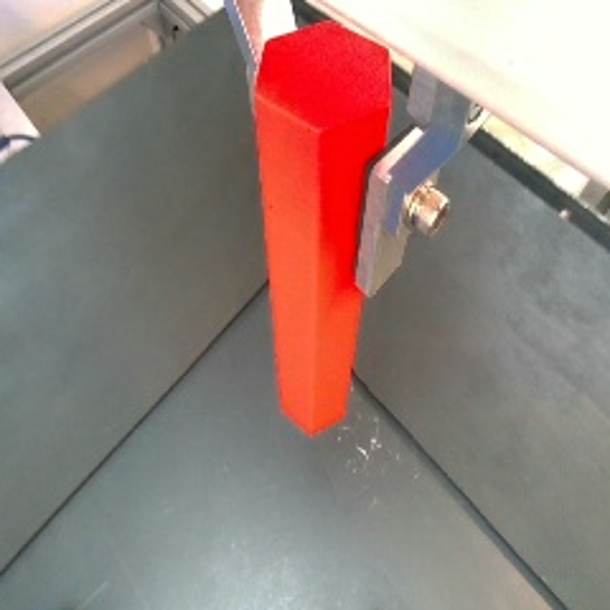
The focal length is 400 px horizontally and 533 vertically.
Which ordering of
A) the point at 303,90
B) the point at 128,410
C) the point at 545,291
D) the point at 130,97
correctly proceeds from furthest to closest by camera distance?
the point at 128,410
the point at 130,97
the point at 545,291
the point at 303,90

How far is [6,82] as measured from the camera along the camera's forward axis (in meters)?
0.63

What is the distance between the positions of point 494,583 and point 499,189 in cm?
26.1

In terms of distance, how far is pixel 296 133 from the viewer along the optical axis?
0.374 ft

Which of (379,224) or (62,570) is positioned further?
(62,570)

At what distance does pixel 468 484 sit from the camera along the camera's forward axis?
14.44 inches

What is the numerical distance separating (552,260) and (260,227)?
11.18 inches

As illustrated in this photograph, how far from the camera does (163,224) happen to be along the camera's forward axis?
0.39 meters

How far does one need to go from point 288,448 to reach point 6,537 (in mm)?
252

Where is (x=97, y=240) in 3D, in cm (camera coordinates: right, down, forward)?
(-18.7, -4.4, 35.6)

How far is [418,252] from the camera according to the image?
37.8cm

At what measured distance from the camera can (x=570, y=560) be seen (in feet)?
1.09

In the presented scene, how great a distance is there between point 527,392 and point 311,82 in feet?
1.02

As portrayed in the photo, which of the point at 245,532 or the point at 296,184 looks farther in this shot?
the point at 245,532

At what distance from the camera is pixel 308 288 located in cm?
15.7

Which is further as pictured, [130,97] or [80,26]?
[80,26]

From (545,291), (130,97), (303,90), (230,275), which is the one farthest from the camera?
(230,275)

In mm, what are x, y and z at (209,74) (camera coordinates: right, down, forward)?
(-96, -173, 396)

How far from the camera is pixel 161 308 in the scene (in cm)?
39.4

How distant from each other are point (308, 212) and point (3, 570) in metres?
0.40

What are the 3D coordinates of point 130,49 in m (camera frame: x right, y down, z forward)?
(-0.346, -0.382, 0.781)

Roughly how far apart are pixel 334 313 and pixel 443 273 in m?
0.23

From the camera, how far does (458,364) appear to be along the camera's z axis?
365 millimetres
